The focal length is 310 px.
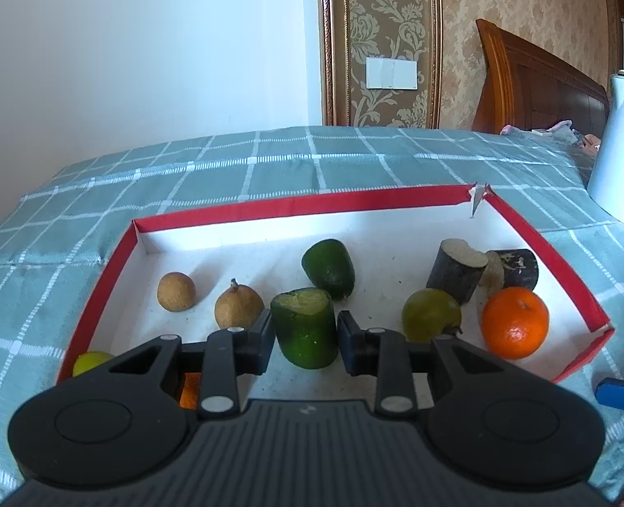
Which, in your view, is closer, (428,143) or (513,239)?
(513,239)

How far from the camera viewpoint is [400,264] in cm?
22.3

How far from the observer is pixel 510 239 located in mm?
226

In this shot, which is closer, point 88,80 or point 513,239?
point 513,239

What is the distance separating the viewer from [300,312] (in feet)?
0.454

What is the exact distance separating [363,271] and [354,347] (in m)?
0.119

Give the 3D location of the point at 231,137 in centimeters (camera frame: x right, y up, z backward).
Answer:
(-14.7, 21.2, -52.1)

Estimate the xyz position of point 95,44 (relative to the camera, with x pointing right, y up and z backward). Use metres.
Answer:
(-0.544, 0.520, -0.484)

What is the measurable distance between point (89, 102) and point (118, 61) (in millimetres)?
131

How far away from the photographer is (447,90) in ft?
2.882

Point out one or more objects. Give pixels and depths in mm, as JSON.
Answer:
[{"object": "red tray", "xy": [554, 262], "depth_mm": 176}, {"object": "cut green cucumber chunk", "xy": [306, 326], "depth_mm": 138}]

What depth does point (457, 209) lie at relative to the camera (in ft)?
0.873

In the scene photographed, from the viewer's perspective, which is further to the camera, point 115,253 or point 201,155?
point 201,155

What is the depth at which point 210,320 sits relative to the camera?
18.4 centimetres

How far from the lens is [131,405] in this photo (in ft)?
0.176

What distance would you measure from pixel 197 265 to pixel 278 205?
8.0 cm

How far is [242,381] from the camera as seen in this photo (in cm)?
15.0

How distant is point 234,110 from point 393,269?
69.8cm
